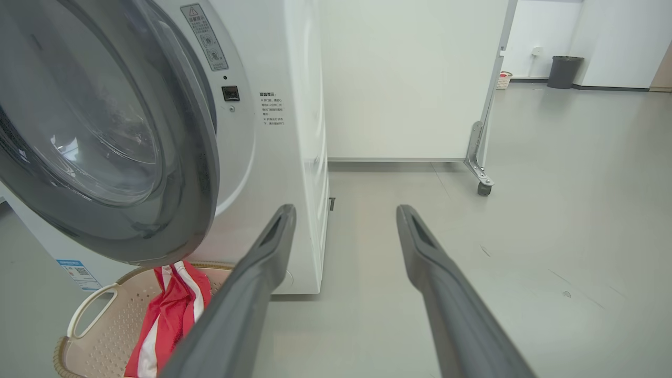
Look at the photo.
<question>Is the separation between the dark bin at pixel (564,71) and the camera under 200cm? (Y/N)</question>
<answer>N</answer>
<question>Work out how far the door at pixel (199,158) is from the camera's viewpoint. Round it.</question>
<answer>That's 27cm.</answer>
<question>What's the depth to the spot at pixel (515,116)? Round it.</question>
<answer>That's 174cm.</answer>
